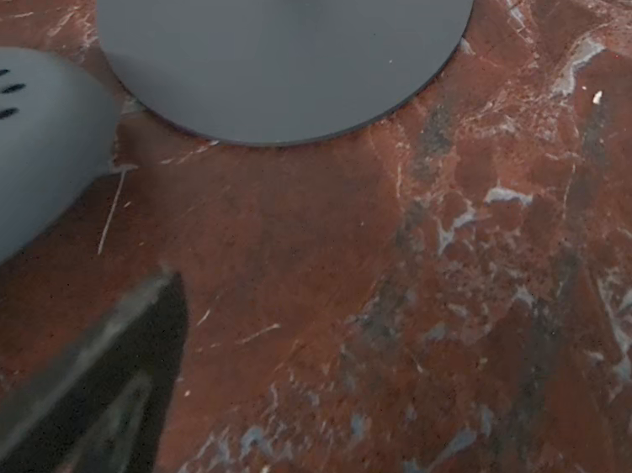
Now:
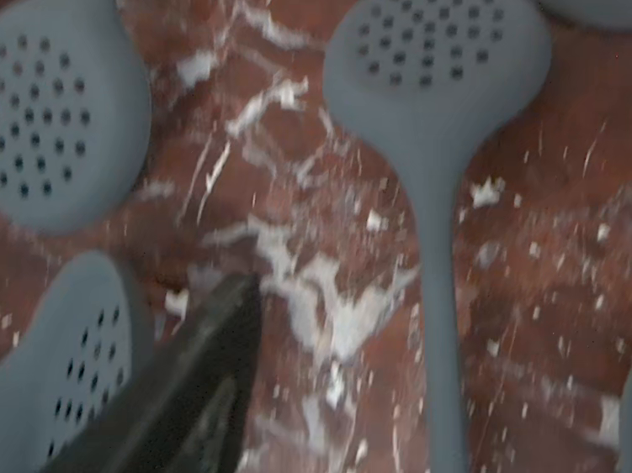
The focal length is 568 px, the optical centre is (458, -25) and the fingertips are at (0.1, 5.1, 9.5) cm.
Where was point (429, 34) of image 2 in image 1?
out of view
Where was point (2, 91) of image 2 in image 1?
out of view
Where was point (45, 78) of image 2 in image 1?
out of view
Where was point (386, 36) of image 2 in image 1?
out of view
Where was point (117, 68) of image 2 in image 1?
out of view
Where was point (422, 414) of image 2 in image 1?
out of view
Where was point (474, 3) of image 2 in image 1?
out of view
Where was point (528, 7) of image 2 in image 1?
[90, 107]
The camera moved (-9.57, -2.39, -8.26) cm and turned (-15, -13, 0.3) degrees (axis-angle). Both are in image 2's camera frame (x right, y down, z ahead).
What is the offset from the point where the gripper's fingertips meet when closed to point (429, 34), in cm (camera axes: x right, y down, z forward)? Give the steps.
In image 1: out of view, so can't triangulate
Depth by eye ≈ 24.4 cm
Right of the camera = (x - centre x) · depth / focal length = (429 - 458) · 24.4 / 568 = -1.2 cm
Down from the camera = (y - centre y) · depth / focal length = (34 - (-25)) · 24.4 / 568 = 2.5 cm
From the fingertips = (right, down, depth) - fingertips = (-1.2, 2.5, 24.4) - (0.1, 5.1, 9.5) = (-1.3, -2.6, 14.9) cm
Would closing now pinch that exact spot? no
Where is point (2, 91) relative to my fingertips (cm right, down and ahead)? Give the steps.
In image 1: out of view, so can't triangulate
Depth by eye ≈ 25.8 cm
Right of the camera ≈ -20.7 cm
Down from the camera ≈ 4.9 cm
From the fingertips = (right, down, depth) - fingertips = (-20.7, 4.9, 25.8) - (0.1, 5.1, 9.5) = (-20.8, -0.2, 16.3) cm
Would closing now pinch that exact spot? no
